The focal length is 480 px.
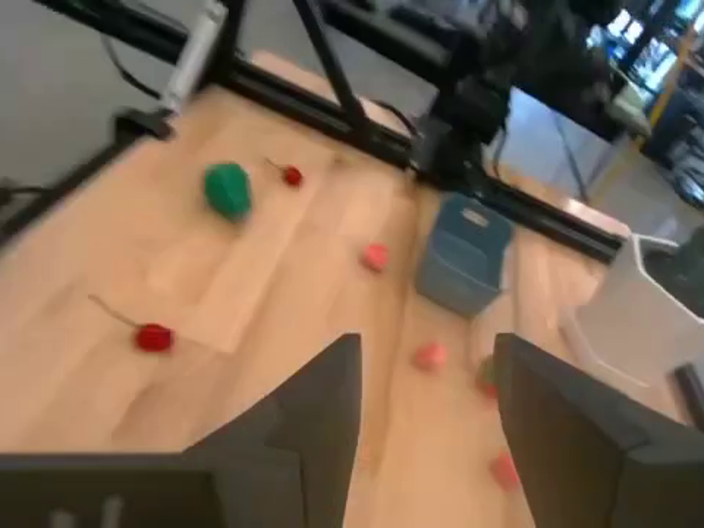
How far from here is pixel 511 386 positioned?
0.304 feet

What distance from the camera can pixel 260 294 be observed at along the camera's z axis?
0.451 meters

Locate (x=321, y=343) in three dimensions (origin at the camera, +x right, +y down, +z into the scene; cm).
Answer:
(-2.6, 7.3, 43.5)

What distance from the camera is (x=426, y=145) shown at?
0.717 m

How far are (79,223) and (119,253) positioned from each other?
4.6 centimetres

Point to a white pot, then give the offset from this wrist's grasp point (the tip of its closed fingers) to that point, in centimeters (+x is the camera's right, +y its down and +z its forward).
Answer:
(657, 317), offset (29.3, 3.5, 35.3)

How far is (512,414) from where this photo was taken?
0.092 m

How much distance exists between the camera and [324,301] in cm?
47.4

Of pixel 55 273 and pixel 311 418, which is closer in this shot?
pixel 311 418

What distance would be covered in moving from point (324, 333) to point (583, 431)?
38.6 cm

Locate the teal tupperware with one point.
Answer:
(462, 257)

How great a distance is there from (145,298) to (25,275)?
86 mm

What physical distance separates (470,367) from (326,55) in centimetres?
45.3

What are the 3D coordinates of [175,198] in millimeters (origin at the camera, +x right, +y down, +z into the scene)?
(-179, -66, 503)

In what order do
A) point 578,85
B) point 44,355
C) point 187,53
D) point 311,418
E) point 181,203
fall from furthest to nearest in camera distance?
point 187,53 > point 181,203 > point 578,85 > point 44,355 > point 311,418

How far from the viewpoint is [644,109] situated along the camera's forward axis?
1005mm

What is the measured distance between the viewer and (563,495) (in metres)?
0.071

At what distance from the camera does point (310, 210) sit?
56.8cm

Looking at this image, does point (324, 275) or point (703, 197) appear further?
point (703, 197)
